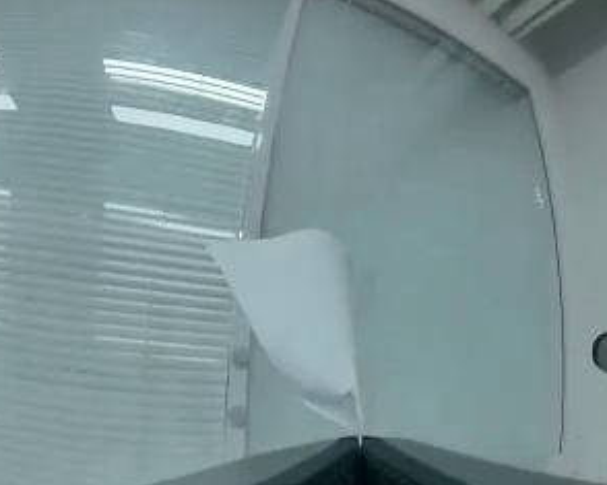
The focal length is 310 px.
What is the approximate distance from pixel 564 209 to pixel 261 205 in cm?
120.9

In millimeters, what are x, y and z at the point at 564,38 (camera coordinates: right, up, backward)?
(1323, 1193, -1208)

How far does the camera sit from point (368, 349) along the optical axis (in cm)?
65.5

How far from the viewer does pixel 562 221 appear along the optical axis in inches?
39.26

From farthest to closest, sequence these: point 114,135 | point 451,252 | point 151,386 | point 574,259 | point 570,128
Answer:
point 570,128
point 574,259
point 451,252
point 114,135
point 151,386

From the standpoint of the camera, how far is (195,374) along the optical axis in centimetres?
54.8

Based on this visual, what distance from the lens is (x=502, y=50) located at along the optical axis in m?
1.170

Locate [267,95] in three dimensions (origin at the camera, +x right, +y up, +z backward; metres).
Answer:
(-0.096, 0.363, -0.766)

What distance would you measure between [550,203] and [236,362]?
1.256 metres

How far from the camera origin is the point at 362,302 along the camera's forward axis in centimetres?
68.7

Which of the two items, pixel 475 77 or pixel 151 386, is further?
pixel 475 77

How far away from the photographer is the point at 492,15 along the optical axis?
3.902 ft

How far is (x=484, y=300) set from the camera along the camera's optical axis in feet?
2.583

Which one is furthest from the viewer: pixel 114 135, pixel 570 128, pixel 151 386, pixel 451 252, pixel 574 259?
pixel 570 128

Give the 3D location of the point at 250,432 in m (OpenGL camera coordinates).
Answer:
(-0.115, -0.361, -0.540)

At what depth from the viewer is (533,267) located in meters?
0.894

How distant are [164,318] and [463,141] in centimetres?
99.4

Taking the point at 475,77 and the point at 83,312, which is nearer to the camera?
the point at 83,312

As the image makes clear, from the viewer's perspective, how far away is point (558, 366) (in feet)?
2.681

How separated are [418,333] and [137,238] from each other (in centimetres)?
65.1

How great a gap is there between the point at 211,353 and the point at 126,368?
0.519 feet

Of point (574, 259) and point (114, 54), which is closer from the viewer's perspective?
point (114, 54)

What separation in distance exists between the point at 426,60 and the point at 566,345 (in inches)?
46.43
